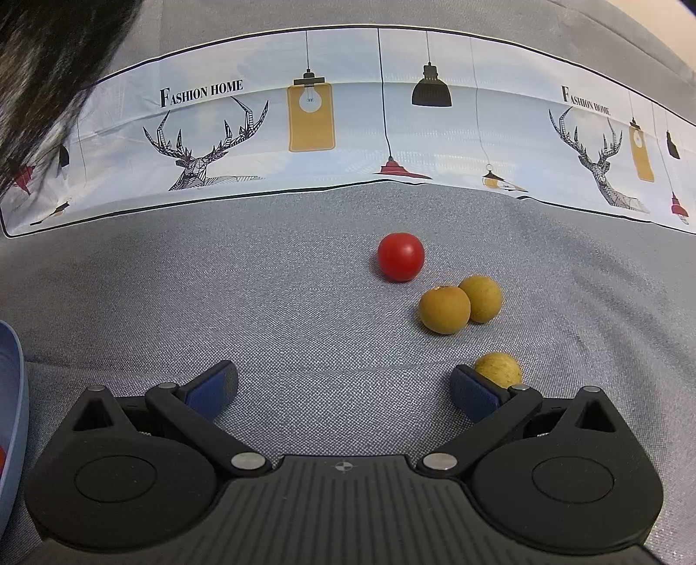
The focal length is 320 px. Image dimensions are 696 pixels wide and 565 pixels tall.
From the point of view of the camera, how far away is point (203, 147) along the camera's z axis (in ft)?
1.271

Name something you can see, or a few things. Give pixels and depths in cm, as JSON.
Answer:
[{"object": "white printed cloth", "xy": [348, 130], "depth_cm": 38.9}, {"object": "red tomato", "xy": [400, 257], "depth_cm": 19.6}, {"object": "grey sofa seat", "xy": [283, 304], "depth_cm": 18.4}]

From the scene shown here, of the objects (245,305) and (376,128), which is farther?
(376,128)

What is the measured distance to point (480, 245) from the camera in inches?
9.28

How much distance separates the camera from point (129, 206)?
0.302 meters

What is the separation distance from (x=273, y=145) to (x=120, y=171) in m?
0.241

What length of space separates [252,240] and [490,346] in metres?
0.181

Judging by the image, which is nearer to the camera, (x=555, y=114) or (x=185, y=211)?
(x=185, y=211)

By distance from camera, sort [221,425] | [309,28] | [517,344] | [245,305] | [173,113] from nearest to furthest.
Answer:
[221,425], [517,344], [245,305], [309,28], [173,113]

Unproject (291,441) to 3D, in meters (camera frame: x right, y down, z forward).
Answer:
(-0.022, 0.060, 0.120)

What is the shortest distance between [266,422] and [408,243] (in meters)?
0.132

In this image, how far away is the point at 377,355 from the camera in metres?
0.156

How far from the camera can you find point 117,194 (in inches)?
13.39

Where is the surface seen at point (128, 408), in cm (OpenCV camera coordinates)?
(-6.2, 3.4, 7.3)

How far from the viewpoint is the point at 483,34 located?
329mm

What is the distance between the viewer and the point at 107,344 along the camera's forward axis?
0.153 metres

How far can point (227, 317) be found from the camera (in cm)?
17.5

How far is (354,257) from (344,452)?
135mm
